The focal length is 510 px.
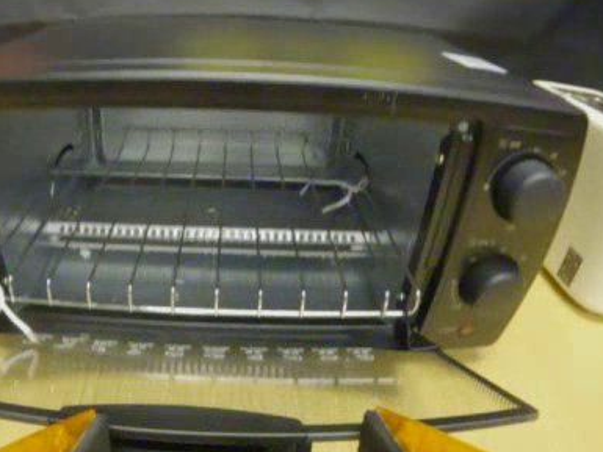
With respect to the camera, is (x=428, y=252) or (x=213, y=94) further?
(x=428, y=252)

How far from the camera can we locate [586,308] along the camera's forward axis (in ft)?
1.230

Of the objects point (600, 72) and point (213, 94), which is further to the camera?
point (600, 72)

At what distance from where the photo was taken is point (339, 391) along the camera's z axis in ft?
0.950

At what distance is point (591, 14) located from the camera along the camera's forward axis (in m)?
0.617

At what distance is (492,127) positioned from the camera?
0.223 metres

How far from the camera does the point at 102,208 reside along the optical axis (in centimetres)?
36.1

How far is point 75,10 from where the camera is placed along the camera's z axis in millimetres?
505

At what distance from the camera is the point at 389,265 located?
0.315m

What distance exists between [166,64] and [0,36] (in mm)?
451

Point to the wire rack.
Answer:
[199,258]

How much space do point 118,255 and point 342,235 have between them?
159mm

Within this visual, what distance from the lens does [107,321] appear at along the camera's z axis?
0.288m

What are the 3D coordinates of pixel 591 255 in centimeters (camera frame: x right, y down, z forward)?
(22.9, 2.5, 35.7)

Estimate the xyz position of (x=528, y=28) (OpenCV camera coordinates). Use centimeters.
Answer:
(32.1, -30.9, 61.1)

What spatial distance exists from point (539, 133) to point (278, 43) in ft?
0.518

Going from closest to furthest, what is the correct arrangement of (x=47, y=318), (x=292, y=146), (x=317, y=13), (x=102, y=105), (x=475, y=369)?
1. (x=102, y=105)
2. (x=47, y=318)
3. (x=475, y=369)
4. (x=292, y=146)
5. (x=317, y=13)

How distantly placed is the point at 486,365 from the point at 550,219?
0.130m

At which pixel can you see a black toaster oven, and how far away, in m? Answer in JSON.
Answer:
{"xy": [240, 171], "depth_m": 0.448}
